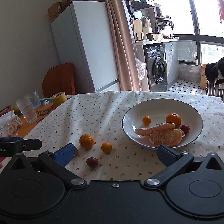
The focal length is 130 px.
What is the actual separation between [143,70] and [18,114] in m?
1.40

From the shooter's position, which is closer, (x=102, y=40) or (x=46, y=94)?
(x=102, y=40)

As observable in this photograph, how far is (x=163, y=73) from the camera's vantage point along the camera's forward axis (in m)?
1.91

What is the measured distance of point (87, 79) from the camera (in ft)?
3.66

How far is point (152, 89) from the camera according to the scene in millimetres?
1788

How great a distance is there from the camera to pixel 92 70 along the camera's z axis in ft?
3.50

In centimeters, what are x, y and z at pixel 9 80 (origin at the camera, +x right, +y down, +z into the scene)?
(-104.6, -32.0, 96.8)

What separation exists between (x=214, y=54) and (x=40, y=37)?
289.0 centimetres

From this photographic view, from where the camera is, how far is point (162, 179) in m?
0.06

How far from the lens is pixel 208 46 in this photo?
5.715ft

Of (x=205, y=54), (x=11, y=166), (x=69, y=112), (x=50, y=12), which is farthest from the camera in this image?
(x=205, y=54)

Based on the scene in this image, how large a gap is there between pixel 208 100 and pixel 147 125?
0.28m

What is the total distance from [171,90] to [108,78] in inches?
55.78

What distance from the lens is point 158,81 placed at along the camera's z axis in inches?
72.64

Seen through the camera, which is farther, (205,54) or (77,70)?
(205,54)

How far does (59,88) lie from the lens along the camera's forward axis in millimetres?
1199

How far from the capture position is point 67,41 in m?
1.04

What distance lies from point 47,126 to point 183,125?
457mm

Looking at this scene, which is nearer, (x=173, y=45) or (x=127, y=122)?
(x=127, y=122)

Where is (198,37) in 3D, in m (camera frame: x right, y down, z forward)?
(1.686, -1.474, 1.758)

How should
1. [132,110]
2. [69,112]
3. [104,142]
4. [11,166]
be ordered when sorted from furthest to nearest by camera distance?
[69,112], [132,110], [104,142], [11,166]

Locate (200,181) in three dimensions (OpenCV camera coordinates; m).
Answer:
(0.044, 0.035, 0.046)

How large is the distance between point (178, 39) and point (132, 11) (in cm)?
139.7
